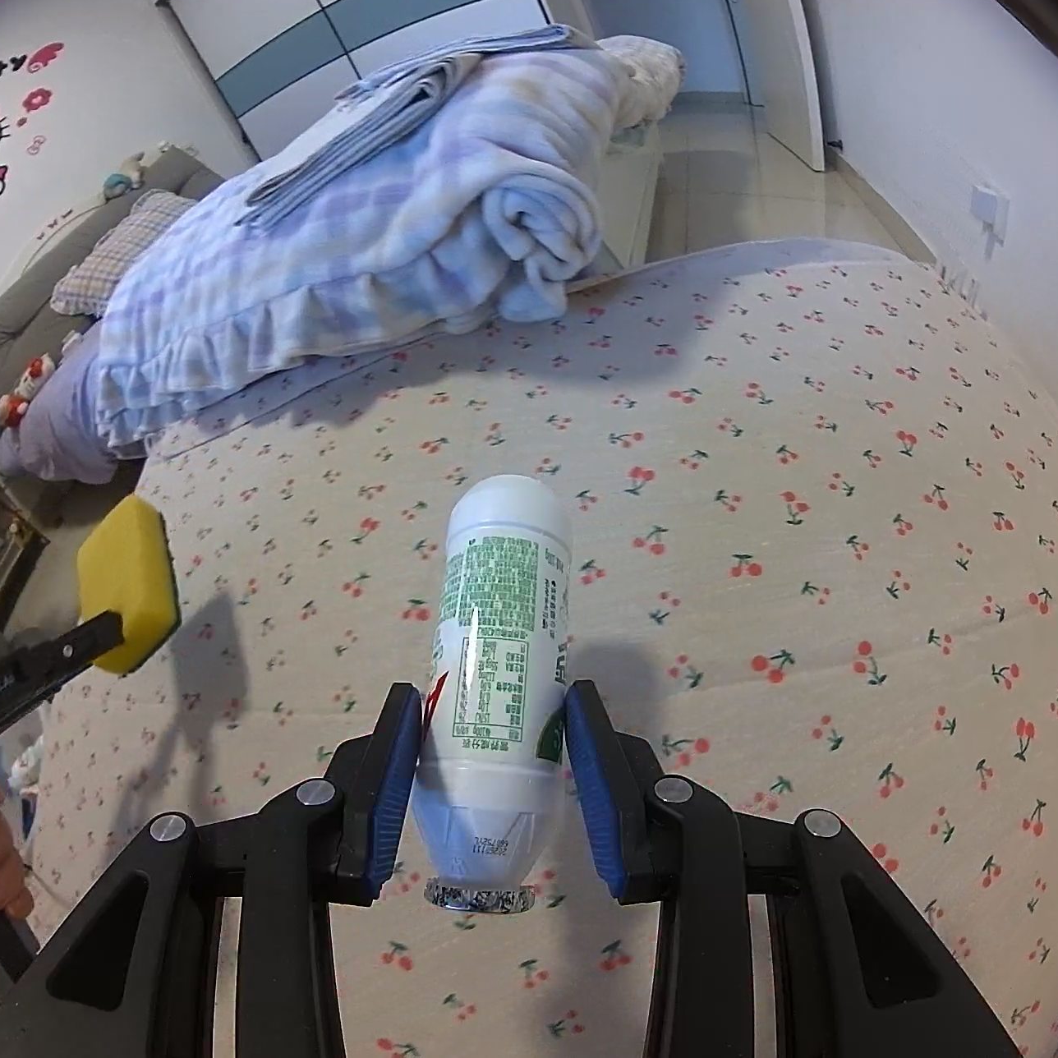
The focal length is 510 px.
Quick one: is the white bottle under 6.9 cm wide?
Yes.
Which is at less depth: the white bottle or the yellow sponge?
The white bottle.
